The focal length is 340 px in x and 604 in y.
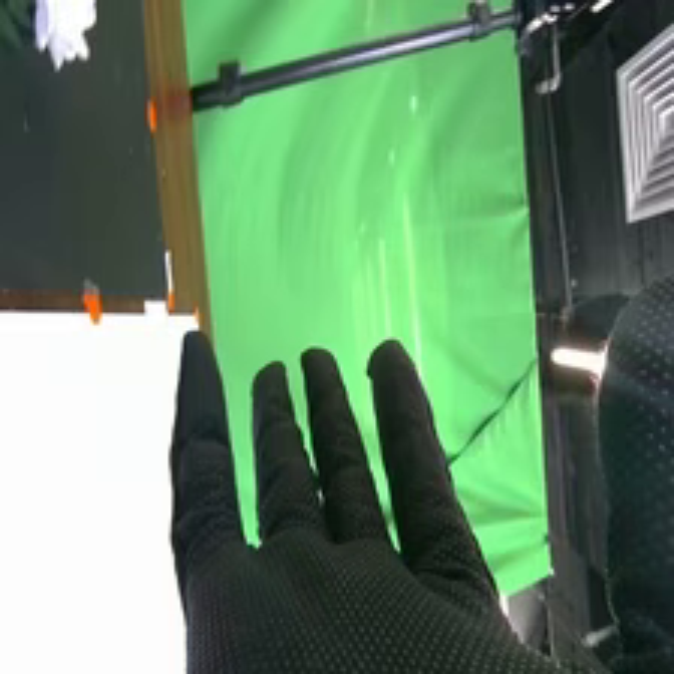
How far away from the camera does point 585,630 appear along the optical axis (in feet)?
7.78

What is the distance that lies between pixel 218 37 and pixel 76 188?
3.973 ft

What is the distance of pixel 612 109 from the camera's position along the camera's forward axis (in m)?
2.19

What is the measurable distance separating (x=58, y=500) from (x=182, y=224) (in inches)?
9.65

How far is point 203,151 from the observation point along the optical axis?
4.156 ft

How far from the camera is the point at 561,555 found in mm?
2456

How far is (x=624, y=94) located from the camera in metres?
2.09

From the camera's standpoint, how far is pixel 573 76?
7.844ft

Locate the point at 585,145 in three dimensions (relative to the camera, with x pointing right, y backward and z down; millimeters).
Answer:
(1730, -2376, -750)

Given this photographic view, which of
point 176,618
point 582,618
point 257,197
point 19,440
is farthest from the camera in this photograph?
point 582,618

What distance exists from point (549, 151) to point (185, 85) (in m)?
2.85

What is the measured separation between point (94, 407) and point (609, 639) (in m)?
2.87

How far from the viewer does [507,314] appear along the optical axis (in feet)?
4.44

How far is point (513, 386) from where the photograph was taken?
4.349 ft

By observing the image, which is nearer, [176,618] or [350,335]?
[176,618]

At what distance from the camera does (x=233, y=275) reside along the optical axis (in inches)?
50.99

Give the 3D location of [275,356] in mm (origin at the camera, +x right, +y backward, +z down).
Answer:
(-250, -1312, 47)

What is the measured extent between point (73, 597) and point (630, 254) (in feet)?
9.44

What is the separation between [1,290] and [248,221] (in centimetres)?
114.8

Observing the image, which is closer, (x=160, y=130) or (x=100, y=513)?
(x=100, y=513)

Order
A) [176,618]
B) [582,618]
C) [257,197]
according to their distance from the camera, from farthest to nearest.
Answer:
[582,618] → [257,197] → [176,618]

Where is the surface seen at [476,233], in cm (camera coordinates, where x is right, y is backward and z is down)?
(55.2, -136.9, -23.1)
